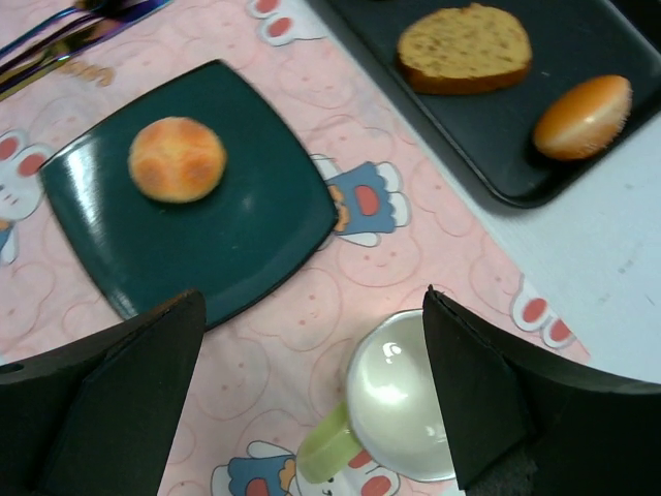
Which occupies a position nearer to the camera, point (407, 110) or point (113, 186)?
point (113, 186)

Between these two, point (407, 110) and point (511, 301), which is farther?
point (407, 110)

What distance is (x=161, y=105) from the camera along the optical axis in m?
0.32

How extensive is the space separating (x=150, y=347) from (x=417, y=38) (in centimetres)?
32.7

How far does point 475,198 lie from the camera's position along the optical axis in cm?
33.2

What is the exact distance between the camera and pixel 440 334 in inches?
5.08

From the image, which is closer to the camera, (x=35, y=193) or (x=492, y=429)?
(x=492, y=429)

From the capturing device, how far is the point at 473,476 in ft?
0.33

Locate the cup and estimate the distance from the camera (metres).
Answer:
(398, 393), 0.218 metres

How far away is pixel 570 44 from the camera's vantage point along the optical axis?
1.174ft

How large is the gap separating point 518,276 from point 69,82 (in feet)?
1.32

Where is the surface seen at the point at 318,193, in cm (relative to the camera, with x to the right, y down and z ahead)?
(-0.9, -4.6, 30.6)

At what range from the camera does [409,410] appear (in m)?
0.21

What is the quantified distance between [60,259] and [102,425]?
0.29 meters

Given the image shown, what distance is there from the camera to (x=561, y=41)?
0.36 m

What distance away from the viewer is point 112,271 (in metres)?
0.29

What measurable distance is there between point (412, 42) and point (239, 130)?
160mm

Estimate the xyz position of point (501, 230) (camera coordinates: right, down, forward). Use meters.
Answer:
(0.139, -0.019, 0.328)
